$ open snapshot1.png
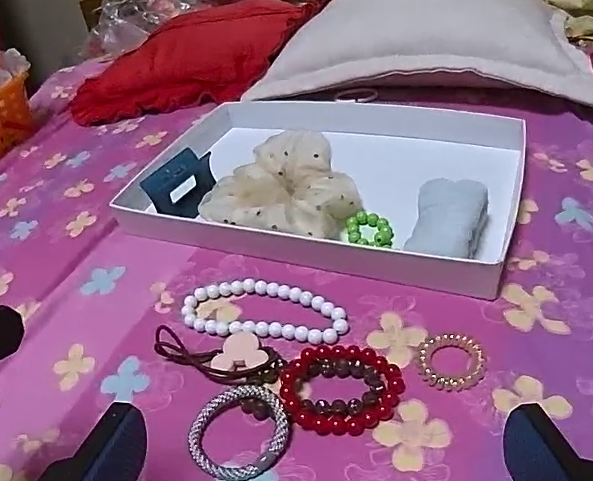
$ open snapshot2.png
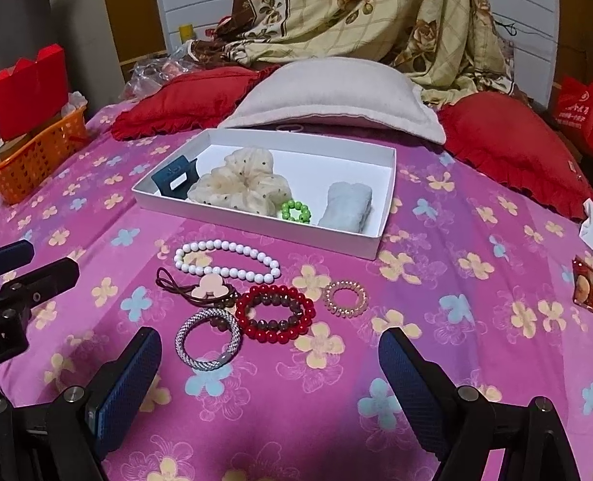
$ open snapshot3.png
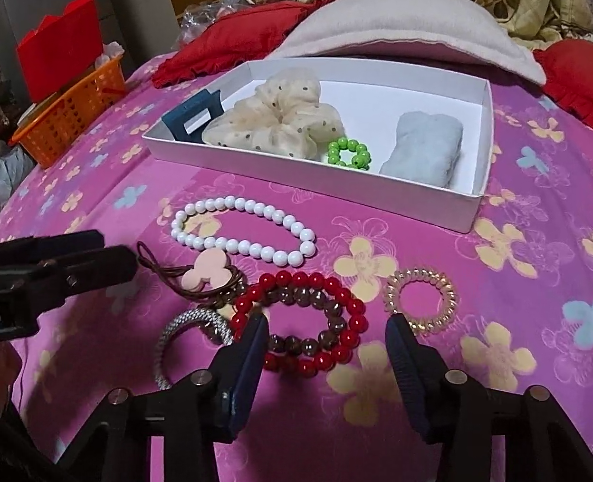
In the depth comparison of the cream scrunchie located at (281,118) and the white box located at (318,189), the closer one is the white box.
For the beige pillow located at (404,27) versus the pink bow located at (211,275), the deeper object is the beige pillow.
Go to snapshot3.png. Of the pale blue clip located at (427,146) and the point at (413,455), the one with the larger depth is the pale blue clip located at (427,146).
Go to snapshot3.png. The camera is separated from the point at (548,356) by 10.5 centimetres.
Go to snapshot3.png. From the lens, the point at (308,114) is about 22.6 centimetres away.
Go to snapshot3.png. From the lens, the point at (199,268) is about 18.5 centimetres away.
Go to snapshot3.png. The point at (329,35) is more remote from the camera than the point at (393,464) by 26.5 centimetres.
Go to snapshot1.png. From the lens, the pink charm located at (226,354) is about 30.5 centimetres away.
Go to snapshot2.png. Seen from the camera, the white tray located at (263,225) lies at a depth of 32.5 centimetres.
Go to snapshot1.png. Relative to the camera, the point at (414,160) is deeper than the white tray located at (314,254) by 10.6 centimetres.
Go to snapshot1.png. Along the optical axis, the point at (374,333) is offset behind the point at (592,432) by 8.9 centimetres.
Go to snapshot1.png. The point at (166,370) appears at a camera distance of 31.1 centimetres.
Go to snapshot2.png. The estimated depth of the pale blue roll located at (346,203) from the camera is 31.6 centimetres.
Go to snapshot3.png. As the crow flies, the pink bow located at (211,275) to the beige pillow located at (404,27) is 39.8 centimetres.
